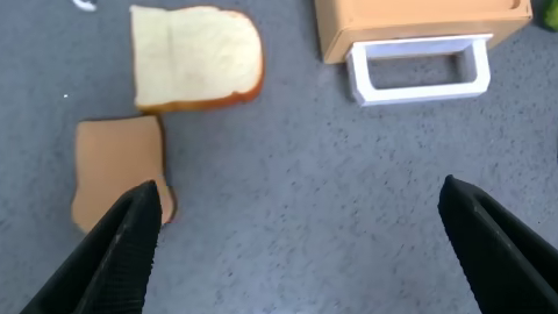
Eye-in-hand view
How wide does the hand have to open to take the white handle at (467, 45)? Measure in cm. No need to be exact.
6 centimeters
How long is the white handle at (467, 45), measured along its longest visible side? Measure in cm. No need to be exact.
15 centimeters
